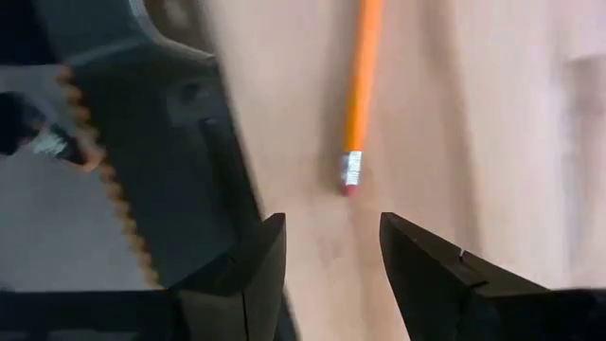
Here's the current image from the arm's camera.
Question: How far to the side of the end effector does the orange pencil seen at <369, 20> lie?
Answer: right 0.5 inches

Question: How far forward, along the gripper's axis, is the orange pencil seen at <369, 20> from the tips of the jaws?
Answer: 1.3 inches

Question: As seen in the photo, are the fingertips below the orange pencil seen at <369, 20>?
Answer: yes

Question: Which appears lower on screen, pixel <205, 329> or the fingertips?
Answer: pixel <205, 329>

